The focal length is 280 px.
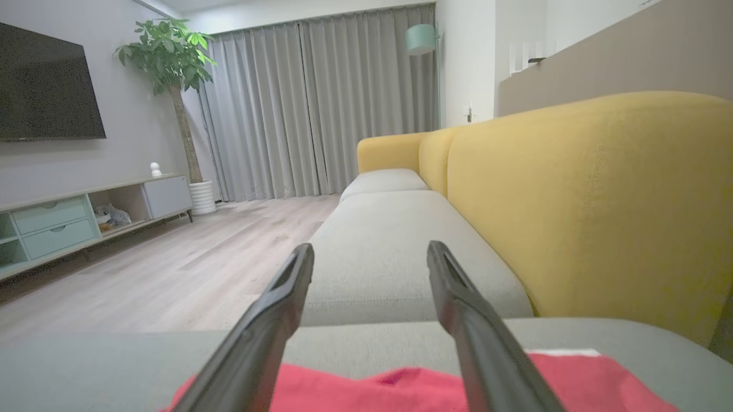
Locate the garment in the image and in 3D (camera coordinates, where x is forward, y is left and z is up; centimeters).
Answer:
(373,392), at (23.3, -0.5, -13.6)

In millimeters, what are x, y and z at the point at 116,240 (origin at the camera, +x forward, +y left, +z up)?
(2397, 2173, -96)

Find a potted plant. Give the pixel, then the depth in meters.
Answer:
(171, 57), 2.621 meters

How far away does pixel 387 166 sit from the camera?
2.725 metres

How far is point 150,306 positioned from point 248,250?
0.676 metres

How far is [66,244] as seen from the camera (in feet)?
5.512

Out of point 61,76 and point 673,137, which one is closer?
point 673,137

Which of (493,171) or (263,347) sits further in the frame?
(493,171)

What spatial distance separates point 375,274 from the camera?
0.608 m

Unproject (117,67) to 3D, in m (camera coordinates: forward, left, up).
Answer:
(2.409, 2.223, 1.445)

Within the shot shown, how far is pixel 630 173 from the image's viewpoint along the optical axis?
411 mm

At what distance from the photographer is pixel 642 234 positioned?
1.404 ft

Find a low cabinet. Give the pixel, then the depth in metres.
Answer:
(86, 211), 1.802 metres

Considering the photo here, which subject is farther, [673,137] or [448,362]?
[673,137]

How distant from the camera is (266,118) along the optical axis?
3.478m

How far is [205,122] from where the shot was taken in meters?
3.538

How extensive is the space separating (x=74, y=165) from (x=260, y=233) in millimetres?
1476

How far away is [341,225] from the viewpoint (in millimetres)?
959

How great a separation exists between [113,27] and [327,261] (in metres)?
3.332

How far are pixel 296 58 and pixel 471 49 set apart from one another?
2.185m
